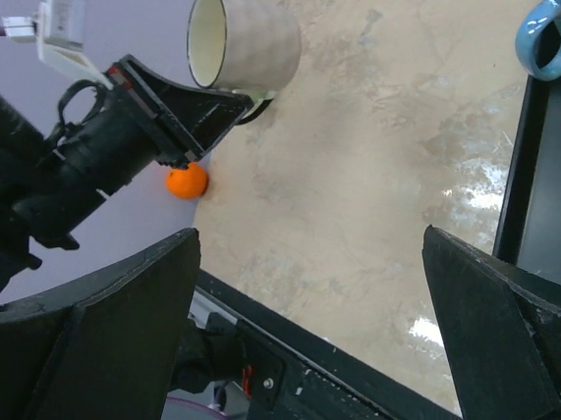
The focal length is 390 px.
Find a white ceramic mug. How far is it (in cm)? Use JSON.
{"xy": [243, 39], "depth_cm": 32.7}
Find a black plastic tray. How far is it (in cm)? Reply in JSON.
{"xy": [559, 218], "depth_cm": 34.4}
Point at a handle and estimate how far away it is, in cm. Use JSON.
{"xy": [548, 10], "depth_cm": 29.6}
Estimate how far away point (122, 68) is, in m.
0.289
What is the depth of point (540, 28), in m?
0.302
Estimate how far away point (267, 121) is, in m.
0.687
